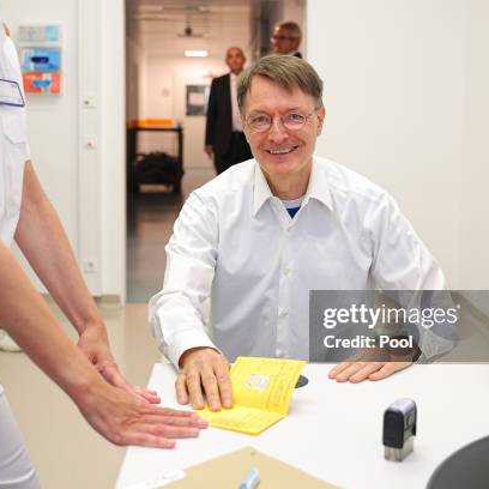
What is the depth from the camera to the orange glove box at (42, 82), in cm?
552.3
